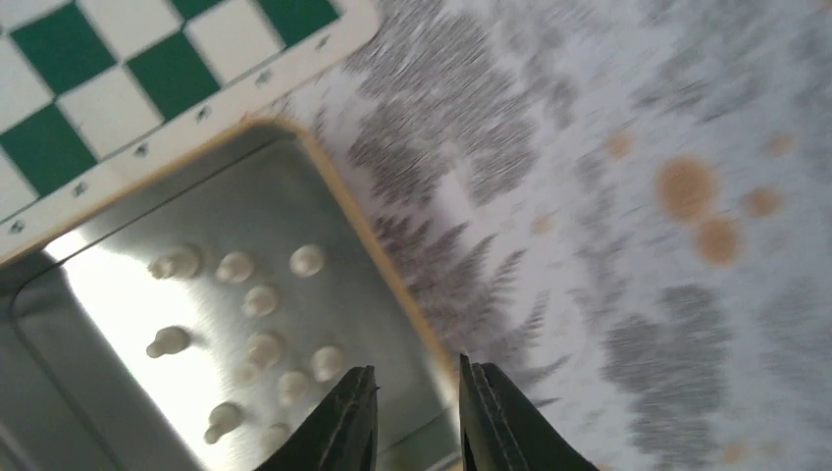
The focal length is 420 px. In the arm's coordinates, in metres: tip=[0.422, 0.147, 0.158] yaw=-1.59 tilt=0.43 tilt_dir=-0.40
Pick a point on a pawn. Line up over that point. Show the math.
Pawn: at (172, 340)
Going straight down, the gripper lands at: (385, 287)
Error right in the image ≈ -0.115 m
Error up in the image ≈ -0.025 m
Image right, in the arm's axes = (cos(yaw), sin(yaw)) = (cos(-1.59), sin(-1.59)) = (-0.019, -1.000)
Image up, in the arm's axes = (-sin(yaw), cos(yaw)) = (1.000, -0.019)
Move = error right · image right + error up · image up = -0.115 · (-0.019, -1.000) + (-0.025) · (1.000, -0.019) = (-0.023, 0.115) m
New position = tip + move = (0.422, 0.147) + (-0.023, 0.115) = (0.399, 0.262) m
Length of the move = √((-0.023)² + 0.115²) = 0.117 m
Lined up before the move (within 0.02 m)? 0.117 ≥ 0.02, so no
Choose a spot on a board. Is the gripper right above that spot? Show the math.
Board: at (133, 76)
Going straight down, the gripper lands at: (385, 287)
Error right in the image ≈ -0.130 m
Error up in the image ≈ 0.115 m
Image right, in the arm's axes = (cos(yaw), sin(yaw)) = (cos(-1.59), sin(-1.59)) = (-0.019, -1.000)
Image up, in the arm's axes = (-sin(yaw), cos(yaw)) = (1.000, -0.019)
Move = error right · image right + error up · image up = -0.130 · (-0.019, -1.000) + 0.115 · (1.000, -0.019) = (0.117, 0.128) m
New position = tip + move = (0.422, 0.147) + (0.117, 0.128) = (0.539, 0.275) m
Length of the move = √(0.117² + 0.128²) = 0.173 m
Lined up (within 0.02 m)? 0.173 ≥ 0.02, so no
